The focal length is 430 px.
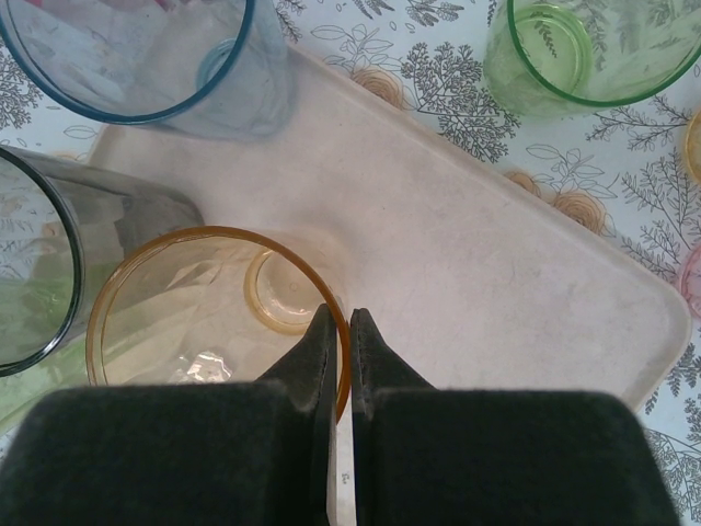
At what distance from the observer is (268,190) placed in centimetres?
27.5

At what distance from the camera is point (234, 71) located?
136 millimetres

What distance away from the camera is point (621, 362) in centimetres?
27.8

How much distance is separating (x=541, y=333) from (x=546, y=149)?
117 millimetres

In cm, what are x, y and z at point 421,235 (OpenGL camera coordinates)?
(4.3, 1.7, -27.4)

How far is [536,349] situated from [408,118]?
0.554 ft

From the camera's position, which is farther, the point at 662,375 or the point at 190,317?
the point at 662,375

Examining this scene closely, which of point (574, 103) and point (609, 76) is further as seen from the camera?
point (609, 76)

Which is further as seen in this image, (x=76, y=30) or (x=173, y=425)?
(x=76, y=30)

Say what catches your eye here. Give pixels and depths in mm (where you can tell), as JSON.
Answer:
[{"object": "tray", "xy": [471, 264], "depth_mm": 275}, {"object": "orange glass", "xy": [197, 318]}]

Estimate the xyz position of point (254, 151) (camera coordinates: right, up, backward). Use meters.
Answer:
(-0.062, 0.069, -0.272)

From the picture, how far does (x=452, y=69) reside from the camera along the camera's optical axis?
0.261 metres

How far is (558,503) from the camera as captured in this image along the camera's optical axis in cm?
3.0

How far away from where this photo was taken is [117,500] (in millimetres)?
30

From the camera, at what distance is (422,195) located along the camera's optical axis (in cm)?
27.0

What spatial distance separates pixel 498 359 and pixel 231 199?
203 millimetres

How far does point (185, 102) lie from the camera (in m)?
0.133

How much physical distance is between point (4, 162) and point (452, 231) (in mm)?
222
